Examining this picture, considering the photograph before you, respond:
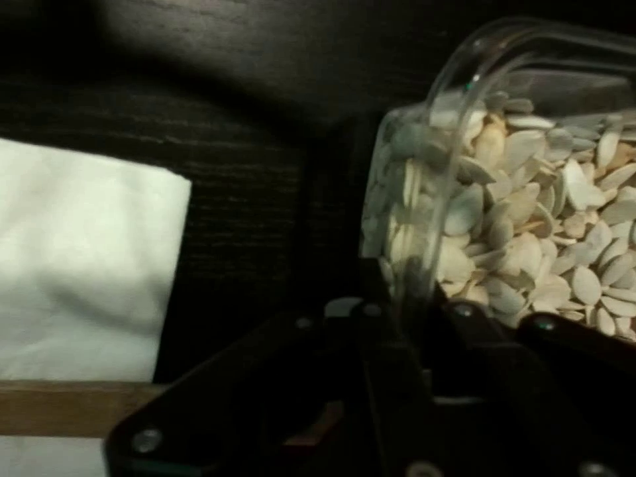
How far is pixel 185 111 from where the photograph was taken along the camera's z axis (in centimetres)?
15.6

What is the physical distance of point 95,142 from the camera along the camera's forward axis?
0.483 feet

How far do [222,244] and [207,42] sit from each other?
0.219 feet

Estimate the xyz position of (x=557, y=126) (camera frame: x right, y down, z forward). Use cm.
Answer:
(9.1, -4.3, 19.0)

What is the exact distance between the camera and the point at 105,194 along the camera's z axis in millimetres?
151

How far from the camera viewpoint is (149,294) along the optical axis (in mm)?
165

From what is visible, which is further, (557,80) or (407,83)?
(407,83)

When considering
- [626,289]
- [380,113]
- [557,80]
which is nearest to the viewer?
[557,80]

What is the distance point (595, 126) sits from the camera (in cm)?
20.0

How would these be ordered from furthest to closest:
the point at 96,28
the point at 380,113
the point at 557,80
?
1. the point at 380,113
2. the point at 557,80
3. the point at 96,28

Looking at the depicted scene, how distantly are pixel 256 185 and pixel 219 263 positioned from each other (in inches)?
1.22

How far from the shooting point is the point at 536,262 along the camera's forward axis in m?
0.201

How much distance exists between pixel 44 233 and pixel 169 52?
0.068m

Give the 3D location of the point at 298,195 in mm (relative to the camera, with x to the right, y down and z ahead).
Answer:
(-7, -16, 179)

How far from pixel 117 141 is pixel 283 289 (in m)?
0.079

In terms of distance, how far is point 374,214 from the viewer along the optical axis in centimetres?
18.2

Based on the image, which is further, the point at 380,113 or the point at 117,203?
the point at 380,113

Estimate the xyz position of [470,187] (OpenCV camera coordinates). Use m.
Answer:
(0.055, -0.018, 0.177)

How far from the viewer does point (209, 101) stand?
159 mm

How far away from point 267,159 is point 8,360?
107 millimetres

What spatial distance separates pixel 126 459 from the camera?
7.7 centimetres

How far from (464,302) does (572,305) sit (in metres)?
0.113

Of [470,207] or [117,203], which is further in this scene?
[470,207]
